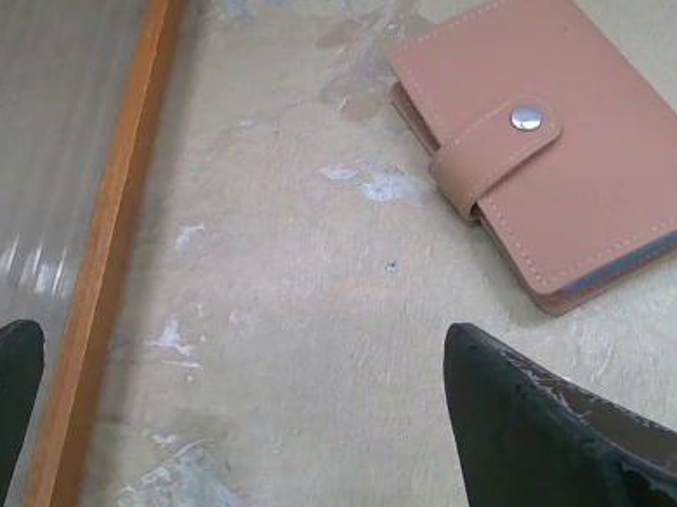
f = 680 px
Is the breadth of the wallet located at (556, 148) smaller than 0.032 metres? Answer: no
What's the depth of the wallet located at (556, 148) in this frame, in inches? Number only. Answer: 8.5
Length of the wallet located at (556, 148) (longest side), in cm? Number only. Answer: 10.7
